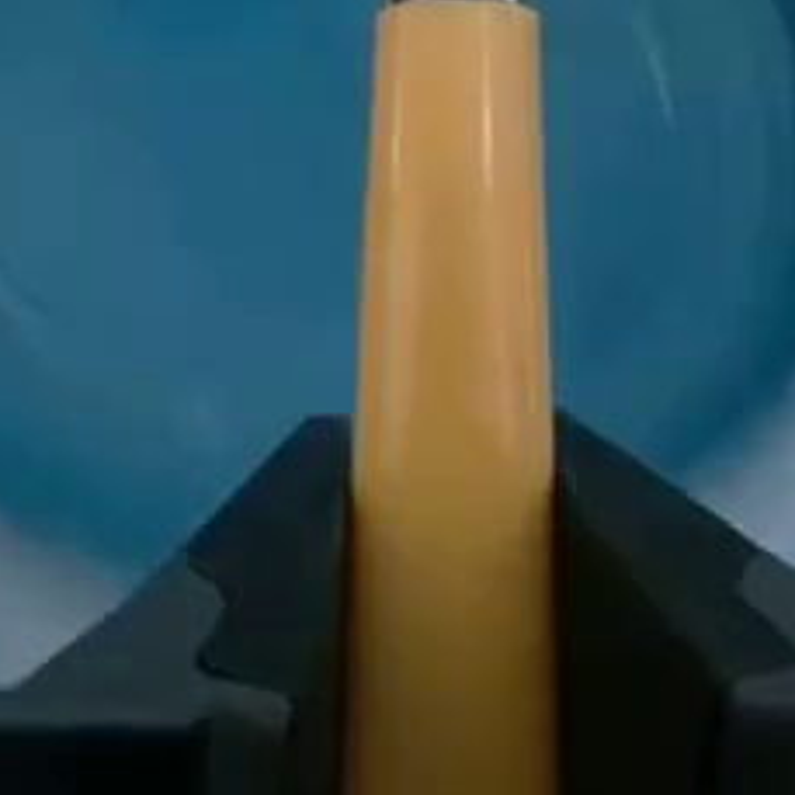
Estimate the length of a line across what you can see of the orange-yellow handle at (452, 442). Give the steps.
Actual size ~ 1.5 cm
Edges: (355, 442), (550, 442)
Apparent size = 550 - 355 = 195 px
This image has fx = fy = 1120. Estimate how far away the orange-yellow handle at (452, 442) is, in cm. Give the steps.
Distance = focal length * actual size / apparent size = 1120 * 1.5 / 195 = 8.6 cm
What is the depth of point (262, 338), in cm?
24.4
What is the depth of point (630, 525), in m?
0.078
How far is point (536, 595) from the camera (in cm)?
8.3
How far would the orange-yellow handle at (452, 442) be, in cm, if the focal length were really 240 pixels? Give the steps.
Distance = focal length * actual size / apparent size = 240 * 1.5 / 195 = 1.8 cm
